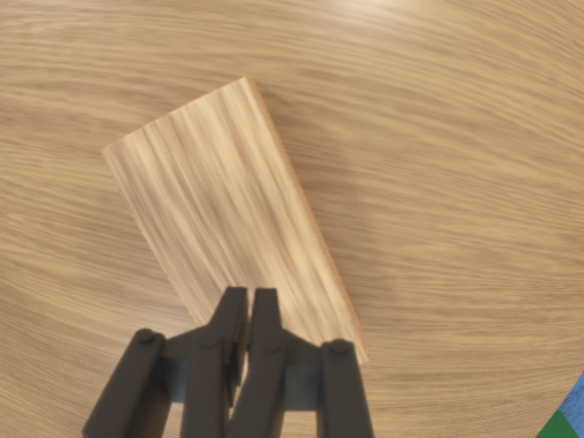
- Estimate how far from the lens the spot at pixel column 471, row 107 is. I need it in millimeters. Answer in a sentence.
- The spot at pixel column 471, row 107 has a depth from the camera of 134 millimeters.
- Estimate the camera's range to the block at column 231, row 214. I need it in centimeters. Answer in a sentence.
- The block at column 231, row 214 sits 11.7 centimeters from the camera.
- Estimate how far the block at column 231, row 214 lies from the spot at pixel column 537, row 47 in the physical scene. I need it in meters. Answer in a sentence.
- From the spot at pixel column 537, row 47 to the block at column 231, row 214 it is 0.148 meters.
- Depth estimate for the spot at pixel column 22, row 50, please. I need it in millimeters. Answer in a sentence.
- From where the picture was taken, the spot at pixel column 22, row 50 is about 120 millimeters away.
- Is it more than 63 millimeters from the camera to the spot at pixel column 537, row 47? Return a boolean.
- true
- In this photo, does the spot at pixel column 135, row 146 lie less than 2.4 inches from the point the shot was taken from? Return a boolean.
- false
